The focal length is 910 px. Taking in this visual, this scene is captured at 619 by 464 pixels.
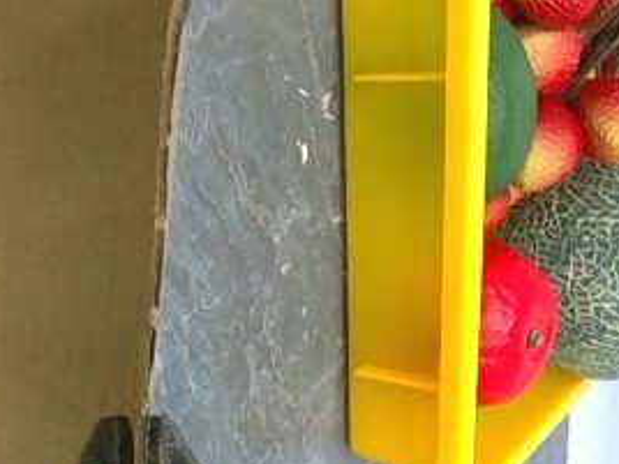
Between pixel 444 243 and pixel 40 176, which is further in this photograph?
pixel 444 243

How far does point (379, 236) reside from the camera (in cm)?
38.2

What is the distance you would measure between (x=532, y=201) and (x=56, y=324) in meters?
0.321

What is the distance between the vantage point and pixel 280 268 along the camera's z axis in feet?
1.176

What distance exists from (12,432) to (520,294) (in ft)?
0.814

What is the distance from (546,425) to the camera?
464 millimetres

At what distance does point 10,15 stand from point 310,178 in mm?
186

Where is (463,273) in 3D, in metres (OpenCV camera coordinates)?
(0.056, 0.016, 0.354)

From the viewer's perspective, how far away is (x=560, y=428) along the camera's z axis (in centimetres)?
72.0

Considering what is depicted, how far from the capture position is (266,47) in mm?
336

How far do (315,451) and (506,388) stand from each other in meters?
0.085

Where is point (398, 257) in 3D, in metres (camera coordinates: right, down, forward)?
(0.035, 0.011, 0.378)

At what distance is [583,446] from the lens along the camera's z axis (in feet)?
2.528

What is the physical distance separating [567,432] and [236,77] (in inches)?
20.48

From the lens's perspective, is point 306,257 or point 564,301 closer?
point 306,257

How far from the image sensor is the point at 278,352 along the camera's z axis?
363mm

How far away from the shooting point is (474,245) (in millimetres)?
353

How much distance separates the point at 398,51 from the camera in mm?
358

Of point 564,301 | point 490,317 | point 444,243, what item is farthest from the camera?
point 564,301

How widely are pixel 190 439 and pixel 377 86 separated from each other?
0.155m

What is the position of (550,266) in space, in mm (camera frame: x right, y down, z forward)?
(113, 18, 455)

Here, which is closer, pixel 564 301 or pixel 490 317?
pixel 490 317

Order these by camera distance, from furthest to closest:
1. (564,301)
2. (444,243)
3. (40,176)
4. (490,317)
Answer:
(564,301) > (490,317) > (444,243) > (40,176)
